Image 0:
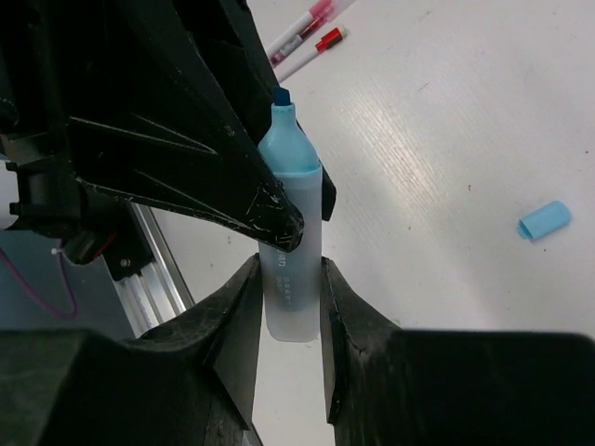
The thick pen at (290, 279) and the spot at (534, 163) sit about 34.3 cm from each other.
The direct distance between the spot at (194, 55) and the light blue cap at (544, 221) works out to 36.5 cm.
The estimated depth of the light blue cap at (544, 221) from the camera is 35.0 cm.
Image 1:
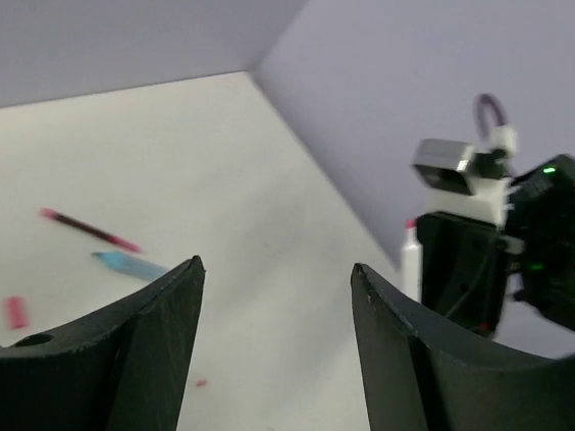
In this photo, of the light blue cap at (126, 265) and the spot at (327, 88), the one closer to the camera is the light blue cap at (126, 265).
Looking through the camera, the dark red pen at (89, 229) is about 47.5 cm away.
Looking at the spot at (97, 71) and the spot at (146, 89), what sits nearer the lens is the spot at (97, 71).
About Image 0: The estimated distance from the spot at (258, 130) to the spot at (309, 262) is 5.2 cm.
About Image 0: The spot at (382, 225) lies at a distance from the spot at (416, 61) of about 19.2 cm.
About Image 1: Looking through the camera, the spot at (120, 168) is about 54.8 cm away.
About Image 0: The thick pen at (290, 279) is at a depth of 14.0 cm.
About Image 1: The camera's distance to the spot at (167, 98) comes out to 67.4 cm.
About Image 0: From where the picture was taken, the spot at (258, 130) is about 12.4 cm away.
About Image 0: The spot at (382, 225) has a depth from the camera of 41.3 cm.
